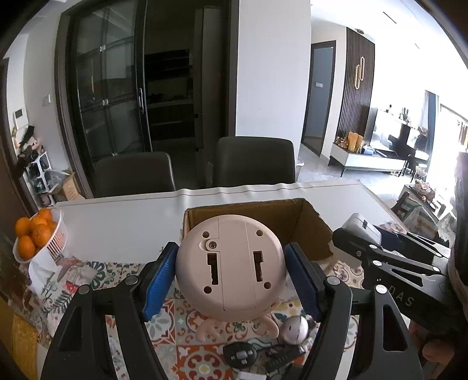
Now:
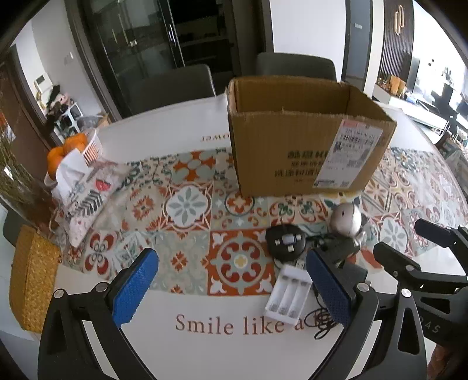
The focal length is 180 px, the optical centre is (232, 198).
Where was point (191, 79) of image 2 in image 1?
[152, 169]
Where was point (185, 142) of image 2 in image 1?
[145, 250]
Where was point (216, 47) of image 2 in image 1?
[182, 111]
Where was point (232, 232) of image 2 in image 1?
[195, 347]
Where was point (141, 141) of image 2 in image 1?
[104, 238]
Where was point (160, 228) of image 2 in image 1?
hidden
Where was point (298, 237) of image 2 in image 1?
[250, 352]
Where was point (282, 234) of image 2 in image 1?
[236, 351]
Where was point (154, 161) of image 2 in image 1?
[118, 267]
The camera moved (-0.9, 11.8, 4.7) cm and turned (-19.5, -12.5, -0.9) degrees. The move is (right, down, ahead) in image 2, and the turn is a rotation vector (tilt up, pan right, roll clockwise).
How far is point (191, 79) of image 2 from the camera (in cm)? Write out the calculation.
Match in image 1: (152, 169)
Lens distortion: too large to triangulate
Estimated depth ≈ 55.6 cm
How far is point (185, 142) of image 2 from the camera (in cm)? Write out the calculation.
Match in image 1: (145, 250)
Lens distortion: too large to triangulate
Estimated depth ≈ 42.2 cm
